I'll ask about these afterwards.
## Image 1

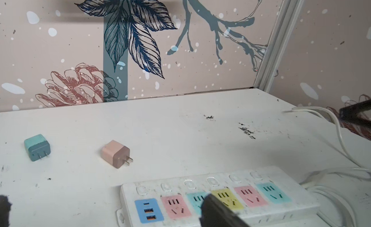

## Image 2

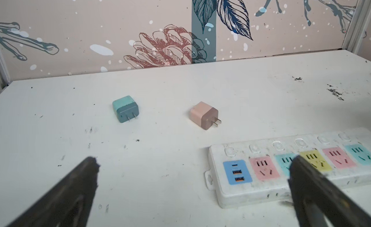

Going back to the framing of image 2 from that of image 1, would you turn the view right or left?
Left
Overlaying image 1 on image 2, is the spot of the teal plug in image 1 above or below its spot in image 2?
Below
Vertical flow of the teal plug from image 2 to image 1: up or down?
Down
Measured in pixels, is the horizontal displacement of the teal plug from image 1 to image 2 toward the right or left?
Right
